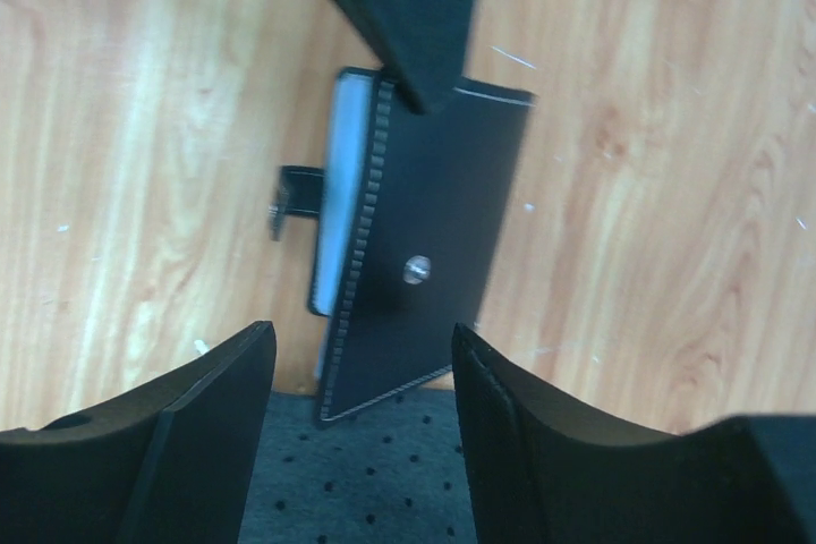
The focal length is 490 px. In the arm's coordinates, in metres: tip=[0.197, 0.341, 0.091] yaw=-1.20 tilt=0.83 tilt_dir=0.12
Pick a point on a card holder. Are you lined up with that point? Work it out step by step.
Card holder: pixel (413, 181)
Spot straight below the gripper: (358, 333)
Error right in the image ~ 0.007 m
Error up in the image ~ 0.043 m
Image right, in the arm's axes = (cos(yaw), sin(yaw)) = (cos(-1.20), sin(-1.20)) = (0.362, -0.932)
Image up, in the arm's axes = (-sin(yaw), cos(yaw)) = (0.932, 0.362)
Move = error right * image right + error up * image up = 0.007 * (0.362, -0.932) + 0.043 * (0.932, 0.362) = (0.043, 0.009) m
Goal = tip + move = (0.197, 0.341) + (0.043, 0.009) = (0.240, 0.350) m
Distance to move = sqrt(0.043**2 + 0.009**2) = 0.044 m
Lined up (within 0.02 m)? 0.044 >= 0.02, so no
